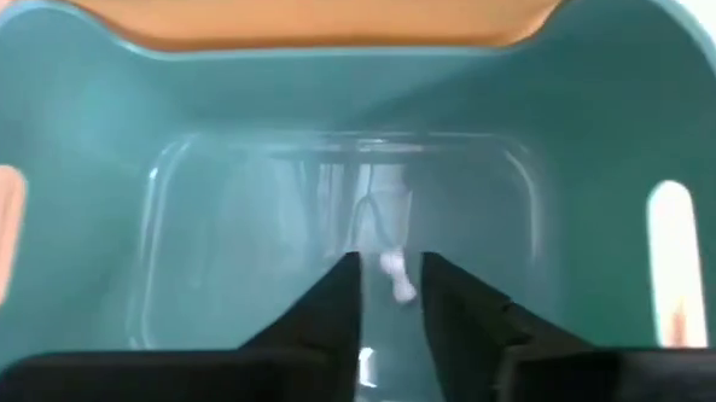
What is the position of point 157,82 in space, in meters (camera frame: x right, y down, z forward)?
(-0.078, -0.046, 0.151)

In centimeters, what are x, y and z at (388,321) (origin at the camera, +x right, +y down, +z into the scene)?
(1.2, 4.8, 15.6)

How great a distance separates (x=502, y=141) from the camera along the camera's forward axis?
162mm

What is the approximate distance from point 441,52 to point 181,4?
0.266 feet

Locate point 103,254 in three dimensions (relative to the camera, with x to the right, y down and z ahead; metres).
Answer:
(-0.107, 0.022, 0.164)

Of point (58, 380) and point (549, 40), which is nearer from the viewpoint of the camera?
point (58, 380)

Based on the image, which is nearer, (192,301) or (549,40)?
(549,40)

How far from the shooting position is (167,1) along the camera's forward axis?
115 millimetres

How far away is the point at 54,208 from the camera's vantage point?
0.14 metres

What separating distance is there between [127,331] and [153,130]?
0.09 metres

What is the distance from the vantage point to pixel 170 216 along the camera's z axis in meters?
0.18

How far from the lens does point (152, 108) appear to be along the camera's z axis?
6.35 inches

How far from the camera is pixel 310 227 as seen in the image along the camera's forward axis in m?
0.17

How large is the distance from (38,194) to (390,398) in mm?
150

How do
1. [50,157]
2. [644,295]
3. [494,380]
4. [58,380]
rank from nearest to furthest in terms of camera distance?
[58,380]
[494,380]
[644,295]
[50,157]

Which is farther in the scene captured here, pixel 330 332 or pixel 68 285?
pixel 68 285

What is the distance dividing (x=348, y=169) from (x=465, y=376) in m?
0.11

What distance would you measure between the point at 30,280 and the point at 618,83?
0.20m

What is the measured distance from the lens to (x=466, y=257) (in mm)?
156

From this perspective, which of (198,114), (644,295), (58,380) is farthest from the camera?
(198,114)

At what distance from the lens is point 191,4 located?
116 millimetres

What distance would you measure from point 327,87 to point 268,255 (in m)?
0.08

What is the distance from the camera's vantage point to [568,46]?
0.368 ft
